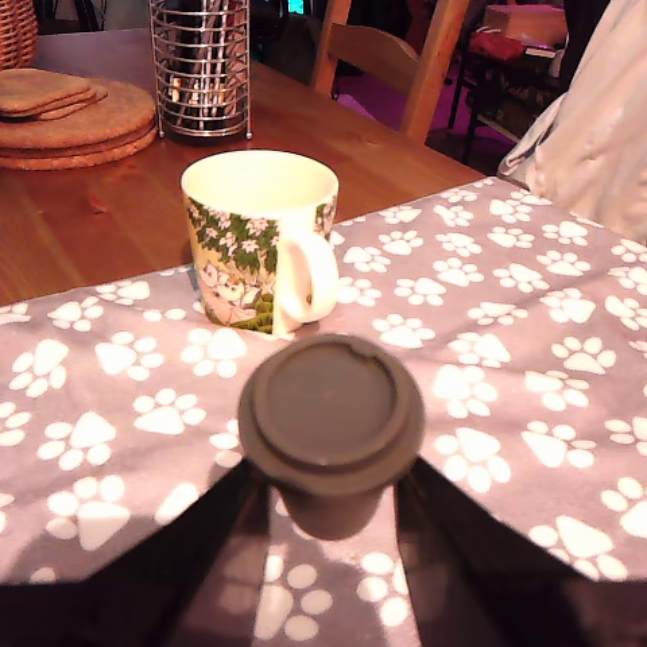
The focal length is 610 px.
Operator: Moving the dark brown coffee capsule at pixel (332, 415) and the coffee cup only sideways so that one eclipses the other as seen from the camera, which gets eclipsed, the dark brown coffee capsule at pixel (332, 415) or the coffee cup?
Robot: The coffee cup
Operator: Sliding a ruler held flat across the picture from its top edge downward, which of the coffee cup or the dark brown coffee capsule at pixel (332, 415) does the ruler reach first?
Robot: The coffee cup
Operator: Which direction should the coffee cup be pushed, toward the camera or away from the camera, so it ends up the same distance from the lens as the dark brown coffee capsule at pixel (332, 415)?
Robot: Toward the camera
